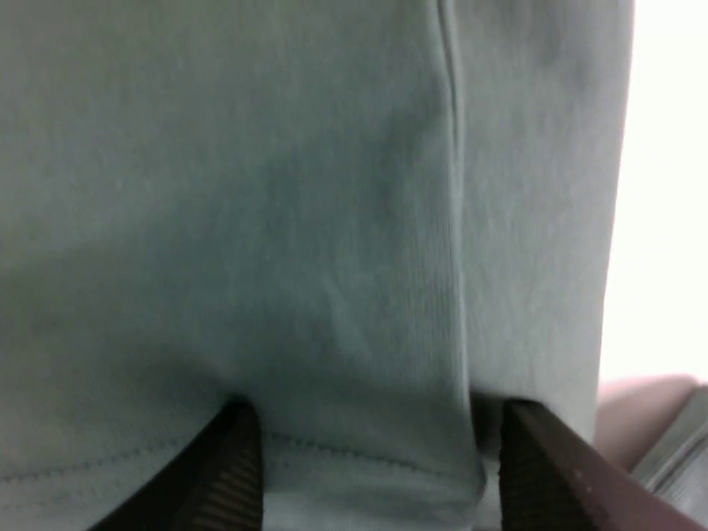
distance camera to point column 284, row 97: 108 mm
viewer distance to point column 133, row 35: 102 mm
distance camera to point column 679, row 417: 153 mm
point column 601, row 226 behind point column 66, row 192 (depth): 22 mm
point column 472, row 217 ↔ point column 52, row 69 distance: 71 mm
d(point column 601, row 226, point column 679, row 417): 55 mm
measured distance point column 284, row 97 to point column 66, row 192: 38 mm
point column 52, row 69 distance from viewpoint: 102 mm
